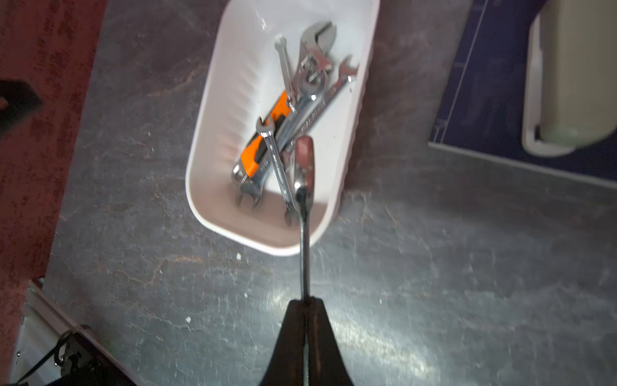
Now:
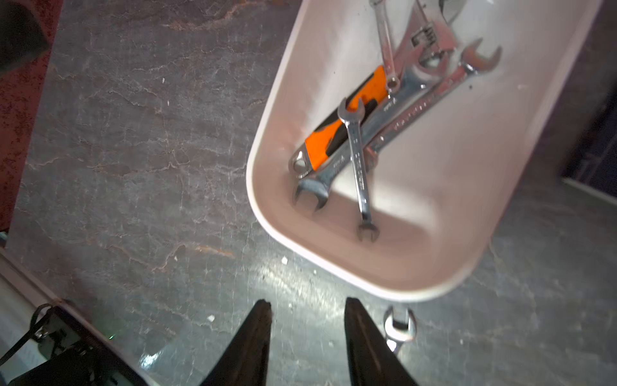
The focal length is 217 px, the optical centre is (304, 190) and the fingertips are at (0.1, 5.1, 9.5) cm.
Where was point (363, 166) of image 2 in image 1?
[281, 165]
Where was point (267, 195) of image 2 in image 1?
[209, 201]
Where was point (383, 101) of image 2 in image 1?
[289, 114]
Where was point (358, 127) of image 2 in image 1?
[272, 137]
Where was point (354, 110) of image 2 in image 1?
[266, 125]
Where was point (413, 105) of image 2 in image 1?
[312, 113]
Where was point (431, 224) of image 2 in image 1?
[334, 200]
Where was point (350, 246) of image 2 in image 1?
[282, 231]
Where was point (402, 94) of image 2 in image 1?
[300, 106]
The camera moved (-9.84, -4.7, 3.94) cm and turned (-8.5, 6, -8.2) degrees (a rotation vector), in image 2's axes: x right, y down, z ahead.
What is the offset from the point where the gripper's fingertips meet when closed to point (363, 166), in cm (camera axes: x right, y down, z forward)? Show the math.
In image 1: (281, 165)
Lens distortion: small
Corrected for the turn = (281, 165) rotated by (8.5, -6, 8.2) degrees = (263, 126)
Disparity in x = 263 - 363 = -100 px
Pixels from centre = 263 - 304 = -41 px
Depth = (focal length * move right - pixels from centre * move ahead) / disparity = (217 * (-9.84) - (-41) * 3.94) / (-100) = (-2135.28 - (-161.54)) / (-100) = -1973.74 / (-100) = 19.7 cm
Right of the camera = (x - centre x) * depth / focal length = (363 - 304) * 19.7 / 217 = 5.4 cm
Down from the camera = (y - centre y) * depth / focal length = (166 - 190) * 19.7 / 217 = -2.2 cm
From the fingertips = (right, down, depth) - fingertips = (5.4, -2.2, 19.7) - (0.1, 5.1, 9.5) = (5.3, -7.3, 10.2) cm
Between the fingers? no
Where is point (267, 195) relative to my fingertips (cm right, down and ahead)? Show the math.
In image 1: (209, 201)
Lens distortion: small
Corrected for the turn = (209, 201) rotated by (8.5, -6, 8.2) degrees = (181, 152)
Disparity in x = 181 - 267 = -86 px
Pixels from centre = 181 - 304 = -123 px
Depth = (focal length * move right - pixels from centre * move ahead) / disparity = (217 * (-9.84) - (-123) * 3.94) / (-86) = (-2135.28 - (-484.62)) / (-86) = -1650.66 / (-86) = 19.2 cm
Right of the camera = (x - centre x) * depth / focal length = (267 - 304) * 19.2 / 217 = -3.3 cm
Down from the camera = (y - centre y) * depth / focal length = (195 - 190) * 19.2 / 217 = 0.4 cm
From the fingertips = (right, down, depth) - fingertips = (-3.3, 0.4, 19.2) - (0.1, 5.1, 9.5) = (-3.4, -4.7, 9.7) cm
Between the fingers? no
